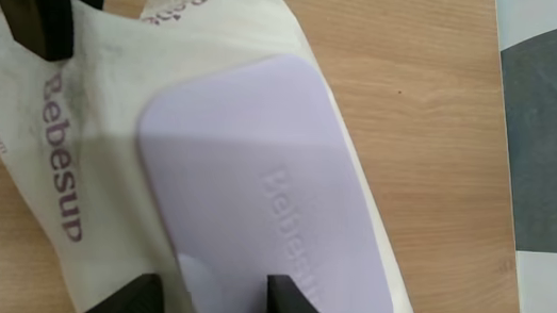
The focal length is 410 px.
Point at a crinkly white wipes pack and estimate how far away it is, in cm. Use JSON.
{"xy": [182, 151], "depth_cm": 10.7}
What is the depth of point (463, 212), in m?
0.28
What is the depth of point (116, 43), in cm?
11.2
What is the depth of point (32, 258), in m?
0.17
